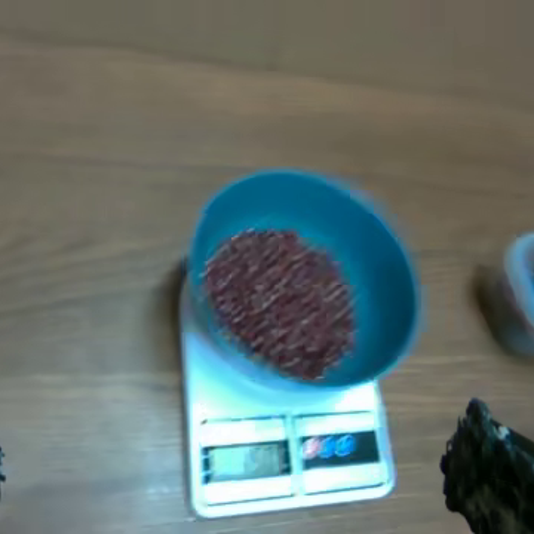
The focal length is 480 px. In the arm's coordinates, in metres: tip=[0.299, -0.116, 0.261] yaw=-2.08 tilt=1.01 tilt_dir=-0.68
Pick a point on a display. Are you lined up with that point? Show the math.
Display: pixel (239, 462)
Spot straight below the gripper: (121, 513)
Gap right in the picture ≈ 0.076 m
Gap up in the picture ≈ 0.034 m
Picture right, in the arm's axes = (cos(yaw), sin(yaw)) = (cos(-2.08), sin(-2.08)) = (-0.487, -0.873)
Picture up, in the arm's axes = (-sin(yaw), cos(yaw)) = (0.873, -0.487)
Move = gap right × picture right + gap up × picture up = 0.076 × (-0.487, -0.873) + 0.034 × (0.873, -0.487) = (-0.007, -0.083) m
Target = tip + move = (0.299, -0.116) + (-0.007, -0.083) = (0.292, -0.199) m
Length of the move = √((-0.007)² + (-0.083)²) = 0.083 m
Lined up (within 0.02 m)? 0.083 ≥ 0.02, so no
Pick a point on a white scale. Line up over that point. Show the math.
White scale: pixel (288, 447)
Spot straight below the gripper: (121, 513)
Gap right in the picture ≈ 0.112 m
Gap up in the picture ≈ 0.045 m
Picture right, in the arm's axes = (cos(yaw), sin(yaw)) = (cos(-2.08), sin(-2.08)) = (-0.487, -0.873)
Picture up, in the arm's axes = (-sin(yaw), cos(yaw)) = (0.873, -0.487)
Move = gap right × picture right + gap up × picture up = 0.112 × (-0.487, -0.873) + 0.045 × (0.873, -0.487) = (-0.015, -0.120) m
Target = tip + move = (0.299, -0.116) + (-0.015, -0.120) = (0.284, -0.236) m
Length of the move = √((-0.015)² + (-0.120)²) = 0.121 m
Lined up already (within 0.02 m)? 0.121 ≥ 0.02, so no
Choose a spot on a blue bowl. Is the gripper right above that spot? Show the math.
Blue bowl: pixel (295, 200)
Spot straight below the gripper: (121, 513)
Gap right in the picture ≈ 0.104 m
Gap up in the picture ≈ 0.225 m
Picture right, in the arm's axes = (cos(yaw), sin(yaw)) = (cos(-2.08), sin(-2.08)) = (-0.487, -0.873)
Picture up, in the arm's axes = (-sin(yaw), cos(yaw)) = (0.873, -0.487)
Move = gap right × picture right + gap up × picture up = 0.104 × (-0.487, -0.873) + 0.225 × (0.873, -0.487) = (0.146, -0.200) m
Target = tip + move = (0.299, -0.116) + (0.146, -0.200) = (0.445, -0.316) m
Length of the move = √(0.146² + (-0.200)²) = 0.248 m
Lined up (within 0.02 m)? 0.248 ≥ 0.02, so no
